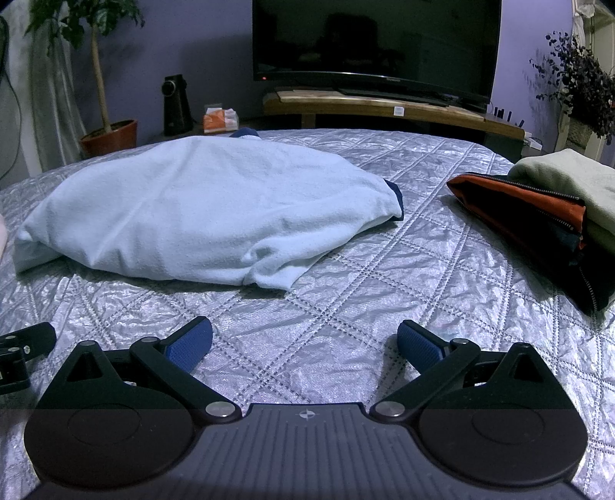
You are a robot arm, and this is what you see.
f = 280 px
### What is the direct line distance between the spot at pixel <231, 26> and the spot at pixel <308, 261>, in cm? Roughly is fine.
Approximately 129 cm.

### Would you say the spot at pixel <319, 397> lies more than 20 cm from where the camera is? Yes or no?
No.

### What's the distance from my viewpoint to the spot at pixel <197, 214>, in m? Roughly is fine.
0.19 m or so.

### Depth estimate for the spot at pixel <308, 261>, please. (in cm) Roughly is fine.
That's 20 cm.

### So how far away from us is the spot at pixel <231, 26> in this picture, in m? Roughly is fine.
It's roughly 0.93 m from the lens.

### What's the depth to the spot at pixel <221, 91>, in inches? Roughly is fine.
About 44 in from the camera.

